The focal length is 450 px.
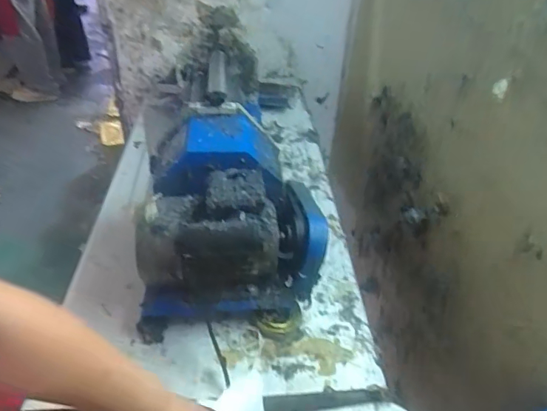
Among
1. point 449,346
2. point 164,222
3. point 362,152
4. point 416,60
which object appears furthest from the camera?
point 362,152

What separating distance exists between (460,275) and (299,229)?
0.400m

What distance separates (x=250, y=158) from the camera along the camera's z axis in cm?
73.9

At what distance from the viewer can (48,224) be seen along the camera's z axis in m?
2.134

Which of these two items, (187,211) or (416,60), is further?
(416,60)

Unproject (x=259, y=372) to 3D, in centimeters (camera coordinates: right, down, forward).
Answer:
(-2.0, 24.8, 68.2)

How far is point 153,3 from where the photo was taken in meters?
1.435

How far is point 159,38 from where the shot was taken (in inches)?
58.70

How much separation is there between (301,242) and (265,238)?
0.299 ft

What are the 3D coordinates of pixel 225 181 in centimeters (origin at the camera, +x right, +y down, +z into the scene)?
(-7.1, -3.5, 67.5)

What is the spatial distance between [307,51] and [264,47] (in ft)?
0.600

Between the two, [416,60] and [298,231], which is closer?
[298,231]

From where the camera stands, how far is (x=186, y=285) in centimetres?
69.3

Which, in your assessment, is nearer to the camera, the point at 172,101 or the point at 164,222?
the point at 164,222

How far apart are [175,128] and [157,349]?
37.0cm

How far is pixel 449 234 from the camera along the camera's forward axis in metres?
0.923

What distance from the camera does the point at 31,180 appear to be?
2.334 m

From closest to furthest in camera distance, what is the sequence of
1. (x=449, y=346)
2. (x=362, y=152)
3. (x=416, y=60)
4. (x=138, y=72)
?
(x=449, y=346), (x=416, y=60), (x=362, y=152), (x=138, y=72)

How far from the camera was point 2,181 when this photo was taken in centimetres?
229.7

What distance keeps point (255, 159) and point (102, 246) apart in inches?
14.66

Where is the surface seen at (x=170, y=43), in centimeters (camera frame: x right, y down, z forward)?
(-33.9, -53.3, 149.3)

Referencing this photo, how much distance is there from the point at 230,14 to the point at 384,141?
0.686 meters

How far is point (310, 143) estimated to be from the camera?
1.188m
